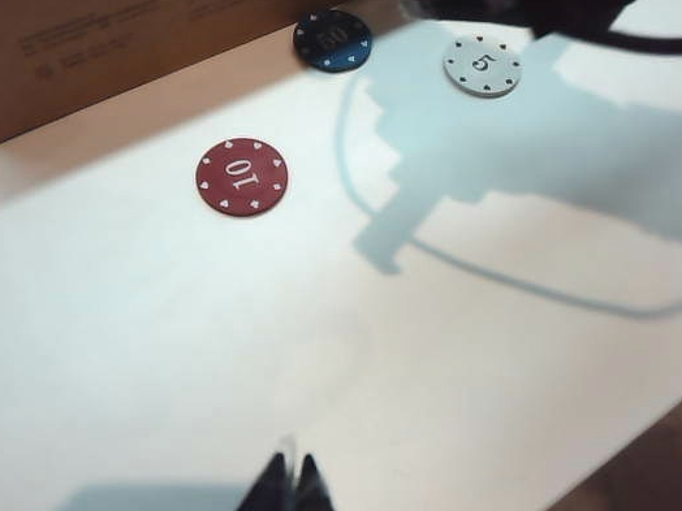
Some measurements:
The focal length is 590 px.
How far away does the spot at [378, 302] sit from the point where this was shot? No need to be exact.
Approximately 23 centimetres

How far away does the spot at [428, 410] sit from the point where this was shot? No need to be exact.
Approximately 21 centimetres

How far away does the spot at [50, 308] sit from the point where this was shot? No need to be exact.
Approximately 22 centimetres

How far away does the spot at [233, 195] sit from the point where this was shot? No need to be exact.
Approximately 25 centimetres

